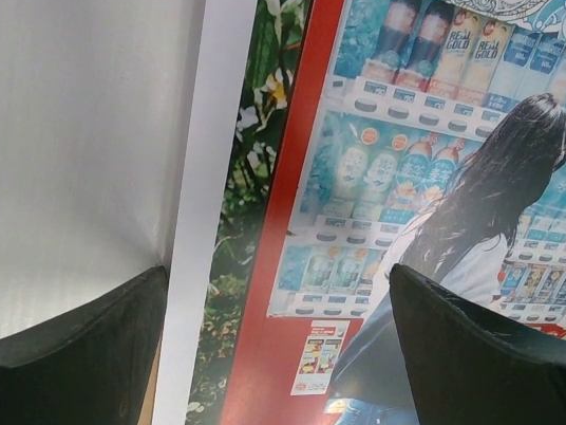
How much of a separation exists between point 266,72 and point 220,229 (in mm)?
50

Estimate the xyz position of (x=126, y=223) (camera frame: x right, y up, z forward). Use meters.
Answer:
(-0.049, -0.003, 0.128)

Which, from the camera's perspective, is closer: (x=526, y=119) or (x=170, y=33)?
(x=170, y=33)

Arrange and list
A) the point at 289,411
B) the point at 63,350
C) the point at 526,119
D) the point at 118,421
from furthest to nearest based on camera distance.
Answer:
the point at 289,411
the point at 526,119
the point at 118,421
the point at 63,350

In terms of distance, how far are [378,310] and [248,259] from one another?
0.060m

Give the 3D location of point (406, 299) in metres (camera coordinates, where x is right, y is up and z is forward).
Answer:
(0.040, -0.028, 0.131)

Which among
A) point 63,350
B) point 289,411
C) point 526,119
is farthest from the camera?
point 289,411

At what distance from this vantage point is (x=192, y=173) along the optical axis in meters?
0.122

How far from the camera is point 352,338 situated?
0.165 metres

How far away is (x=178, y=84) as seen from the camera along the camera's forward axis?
4.46 inches

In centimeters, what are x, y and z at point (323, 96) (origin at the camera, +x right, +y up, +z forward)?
(1.2, 3.4, 12.2)

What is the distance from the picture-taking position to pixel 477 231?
0.517 ft

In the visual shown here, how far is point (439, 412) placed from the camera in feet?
0.337

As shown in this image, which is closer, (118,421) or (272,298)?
(118,421)

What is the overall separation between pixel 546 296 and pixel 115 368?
182 mm

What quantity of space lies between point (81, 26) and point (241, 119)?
0.046 meters

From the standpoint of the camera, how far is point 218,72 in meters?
0.112

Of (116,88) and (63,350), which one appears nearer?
(63,350)

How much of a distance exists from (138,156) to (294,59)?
52 mm

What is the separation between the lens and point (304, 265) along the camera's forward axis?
144 millimetres

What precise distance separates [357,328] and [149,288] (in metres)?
0.083

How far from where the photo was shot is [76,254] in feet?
0.425

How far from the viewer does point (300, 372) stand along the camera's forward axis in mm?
166
